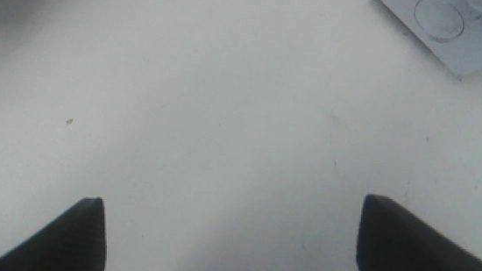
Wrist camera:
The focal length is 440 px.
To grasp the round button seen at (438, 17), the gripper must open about 0.035 metres.
